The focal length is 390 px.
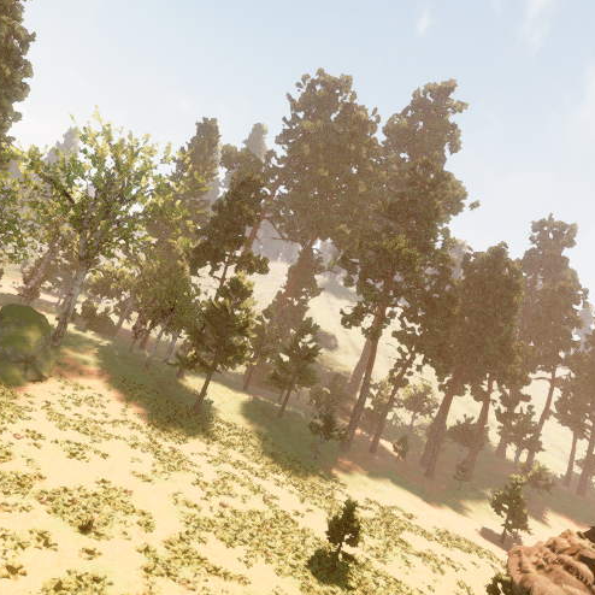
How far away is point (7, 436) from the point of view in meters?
19.7

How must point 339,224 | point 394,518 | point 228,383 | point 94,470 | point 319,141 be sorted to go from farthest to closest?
point 319,141
point 339,224
point 228,383
point 394,518
point 94,470

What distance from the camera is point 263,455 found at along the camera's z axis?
34.7 m

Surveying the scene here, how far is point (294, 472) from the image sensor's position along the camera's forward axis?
1344 inches

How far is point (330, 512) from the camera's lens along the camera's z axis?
92.8 ft

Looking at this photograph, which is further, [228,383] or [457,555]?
[228,383]

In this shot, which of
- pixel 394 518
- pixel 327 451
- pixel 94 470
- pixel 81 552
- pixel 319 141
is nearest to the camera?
pixel 81 552

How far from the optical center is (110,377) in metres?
34.9

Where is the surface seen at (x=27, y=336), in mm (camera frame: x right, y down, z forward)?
(-22145, 3121, 30199)

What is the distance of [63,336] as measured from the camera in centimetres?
3595

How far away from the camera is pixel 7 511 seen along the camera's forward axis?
48.3 feet

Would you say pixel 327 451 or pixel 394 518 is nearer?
pixel 394 518

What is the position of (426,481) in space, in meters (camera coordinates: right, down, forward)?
(15.10, 21.57, 48.10)

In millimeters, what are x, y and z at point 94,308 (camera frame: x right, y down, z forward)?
(-25178, 1290, 46061)

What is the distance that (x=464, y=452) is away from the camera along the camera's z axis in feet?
214

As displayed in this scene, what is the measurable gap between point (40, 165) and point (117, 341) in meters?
24.4

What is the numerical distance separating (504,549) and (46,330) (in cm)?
4358

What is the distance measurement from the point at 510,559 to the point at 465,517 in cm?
2178

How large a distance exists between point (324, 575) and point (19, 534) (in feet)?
45.4

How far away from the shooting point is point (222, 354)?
3573cm

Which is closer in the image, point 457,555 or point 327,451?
point 457,555

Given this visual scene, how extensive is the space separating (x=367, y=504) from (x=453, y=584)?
8694 millimetres

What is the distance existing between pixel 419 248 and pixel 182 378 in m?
31.6
